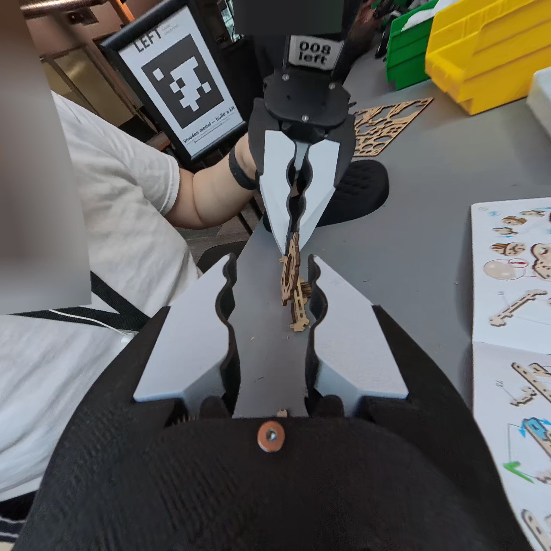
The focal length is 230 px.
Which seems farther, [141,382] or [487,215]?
[487,215]

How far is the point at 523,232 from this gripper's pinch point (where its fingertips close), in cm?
20.8

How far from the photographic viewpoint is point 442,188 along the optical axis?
0.869 feet

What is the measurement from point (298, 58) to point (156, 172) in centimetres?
27.7

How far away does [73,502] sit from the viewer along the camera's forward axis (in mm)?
44

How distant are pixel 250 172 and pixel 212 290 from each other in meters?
0.251

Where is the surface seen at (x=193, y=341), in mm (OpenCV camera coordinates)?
(-27, 22, 78)

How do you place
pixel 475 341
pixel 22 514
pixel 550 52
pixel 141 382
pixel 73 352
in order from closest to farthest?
pixel 141 382 → pixel 475 341 → pixel 73 352 → pixel 550 52 → pixel 22 514

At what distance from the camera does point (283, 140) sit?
189mm

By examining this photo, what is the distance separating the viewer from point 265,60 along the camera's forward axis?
104.9 cm

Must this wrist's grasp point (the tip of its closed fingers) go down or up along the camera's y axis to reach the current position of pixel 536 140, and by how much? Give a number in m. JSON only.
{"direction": "up", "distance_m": 0.135}

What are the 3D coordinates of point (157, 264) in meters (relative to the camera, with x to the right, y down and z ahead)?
(-0.145, -0.013, 0.283)

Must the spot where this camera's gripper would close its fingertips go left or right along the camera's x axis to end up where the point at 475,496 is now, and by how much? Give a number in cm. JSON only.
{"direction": "right", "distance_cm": 4.0}

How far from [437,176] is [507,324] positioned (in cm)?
20.6

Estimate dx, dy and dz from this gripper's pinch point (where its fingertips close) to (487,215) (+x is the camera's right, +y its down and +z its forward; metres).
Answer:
(0.200, -0.043, 0.063)

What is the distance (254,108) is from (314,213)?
0.339 feet

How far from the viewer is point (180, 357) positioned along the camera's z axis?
0.236 feet

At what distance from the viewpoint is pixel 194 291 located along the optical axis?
0.101m

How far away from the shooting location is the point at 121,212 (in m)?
0.273

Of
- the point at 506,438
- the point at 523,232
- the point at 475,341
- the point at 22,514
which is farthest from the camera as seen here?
the point at 22,514

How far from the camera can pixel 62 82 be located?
437.2cm

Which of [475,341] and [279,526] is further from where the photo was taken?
[475,341]

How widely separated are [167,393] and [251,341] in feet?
0.600

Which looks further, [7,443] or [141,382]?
[7,443]

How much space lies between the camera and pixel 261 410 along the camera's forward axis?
0.192m

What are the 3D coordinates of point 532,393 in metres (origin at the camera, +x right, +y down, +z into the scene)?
(0.143, 0.066, 0.128)

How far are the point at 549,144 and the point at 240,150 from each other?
0.335 metres
